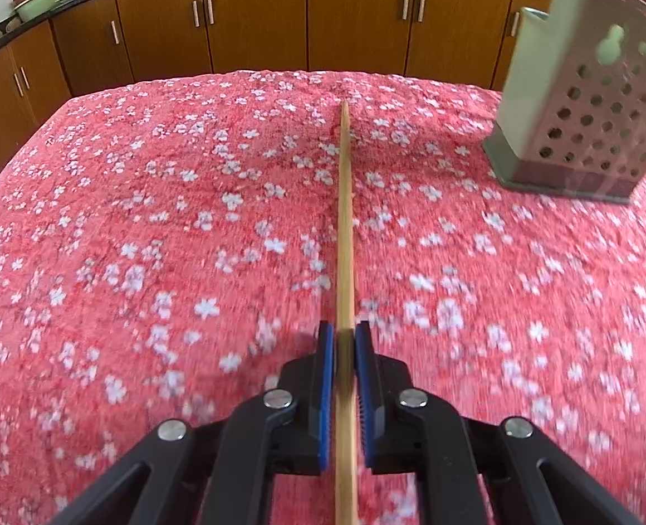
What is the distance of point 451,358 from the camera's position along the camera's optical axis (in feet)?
0.416

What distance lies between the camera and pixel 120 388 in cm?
11.7

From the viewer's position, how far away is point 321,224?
0.557ft

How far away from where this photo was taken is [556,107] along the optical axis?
0.139 metres

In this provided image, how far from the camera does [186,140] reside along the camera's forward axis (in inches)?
8.58

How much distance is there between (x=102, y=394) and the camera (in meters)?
0.115

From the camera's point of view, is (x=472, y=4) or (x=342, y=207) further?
(x=472, y=4)

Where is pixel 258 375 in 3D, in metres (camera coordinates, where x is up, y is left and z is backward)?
(-0.043, 0.025, -0.124)

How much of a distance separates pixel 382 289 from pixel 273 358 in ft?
0.181

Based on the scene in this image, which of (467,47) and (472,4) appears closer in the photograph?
(472,4)

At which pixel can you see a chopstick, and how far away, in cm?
(344, 231), 16.0 cm

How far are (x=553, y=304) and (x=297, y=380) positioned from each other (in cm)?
12.9

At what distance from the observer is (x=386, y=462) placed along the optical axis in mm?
68

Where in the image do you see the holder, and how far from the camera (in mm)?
(589, 110), 134 mm

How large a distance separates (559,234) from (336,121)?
0.168m

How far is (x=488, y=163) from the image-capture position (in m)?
0.205

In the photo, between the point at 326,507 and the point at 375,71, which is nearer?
the point at 326,507

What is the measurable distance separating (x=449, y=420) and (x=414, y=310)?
74 mm

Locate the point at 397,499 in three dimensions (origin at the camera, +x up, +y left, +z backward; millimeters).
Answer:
(-82, -24, -95)
